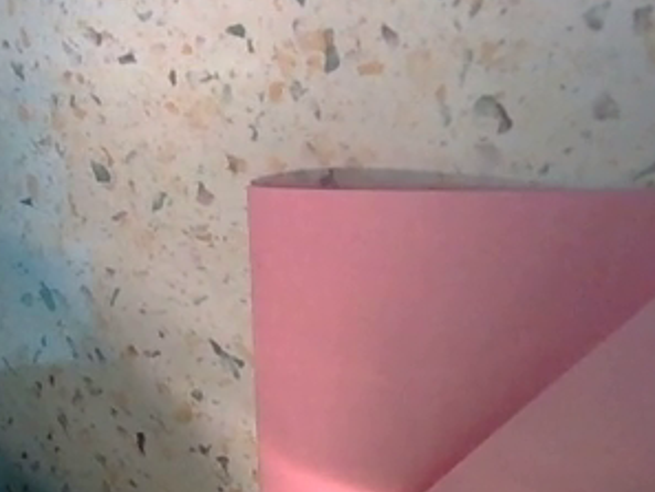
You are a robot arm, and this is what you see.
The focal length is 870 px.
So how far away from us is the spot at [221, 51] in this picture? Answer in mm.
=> 112mm
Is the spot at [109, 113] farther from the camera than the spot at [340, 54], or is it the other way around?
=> The spot at [109, 113]
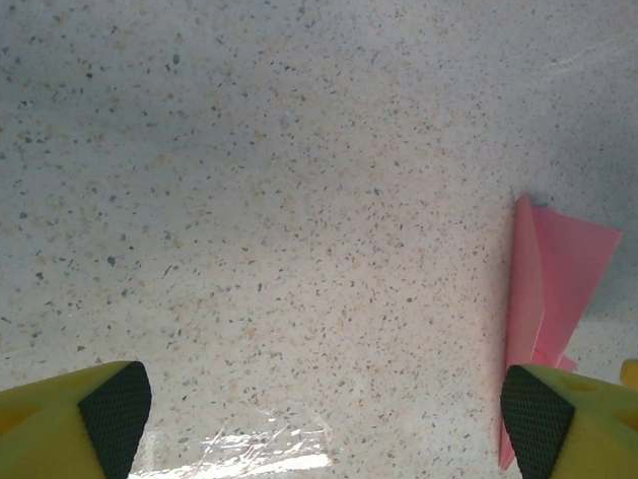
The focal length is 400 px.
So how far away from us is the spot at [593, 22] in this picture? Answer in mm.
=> 392mm
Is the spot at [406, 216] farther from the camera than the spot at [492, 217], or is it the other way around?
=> The spot at [492, 217]
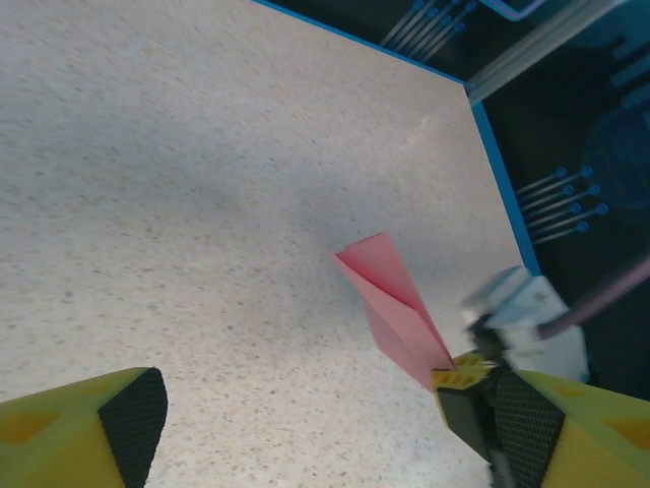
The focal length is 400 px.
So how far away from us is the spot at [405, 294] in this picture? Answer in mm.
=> 296mm
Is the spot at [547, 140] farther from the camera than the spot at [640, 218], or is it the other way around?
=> The spot at [547, 140]
